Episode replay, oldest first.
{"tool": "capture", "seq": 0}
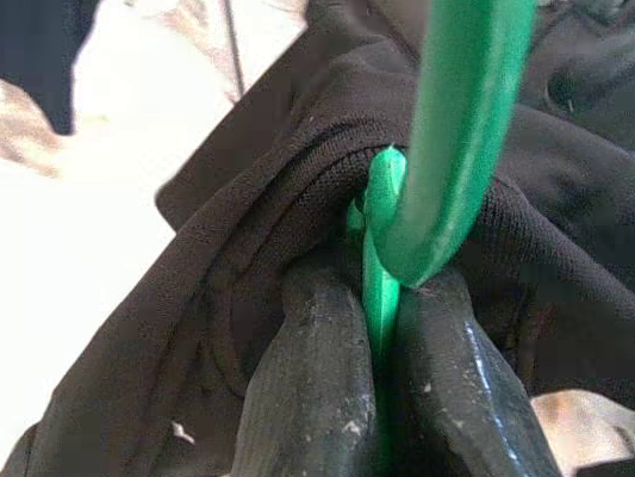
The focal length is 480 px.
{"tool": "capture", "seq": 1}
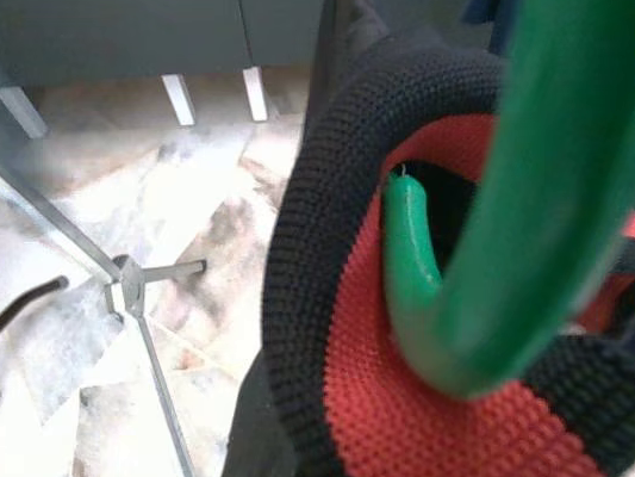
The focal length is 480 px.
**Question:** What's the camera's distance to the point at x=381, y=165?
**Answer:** 0.066 m.

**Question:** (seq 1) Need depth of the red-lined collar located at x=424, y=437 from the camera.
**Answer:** 0.062 m.

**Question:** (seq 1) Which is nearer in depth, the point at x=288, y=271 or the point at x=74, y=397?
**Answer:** The point at x=288, y=271.

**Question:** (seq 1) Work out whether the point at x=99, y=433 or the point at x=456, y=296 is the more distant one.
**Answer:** The point at x=99, y=433.

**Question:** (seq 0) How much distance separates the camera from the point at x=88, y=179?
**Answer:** 0.881 m.

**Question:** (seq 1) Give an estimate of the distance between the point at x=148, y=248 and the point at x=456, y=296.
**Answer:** 0.979 m.

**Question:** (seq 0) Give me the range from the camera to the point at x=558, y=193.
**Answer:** 0.119 m.

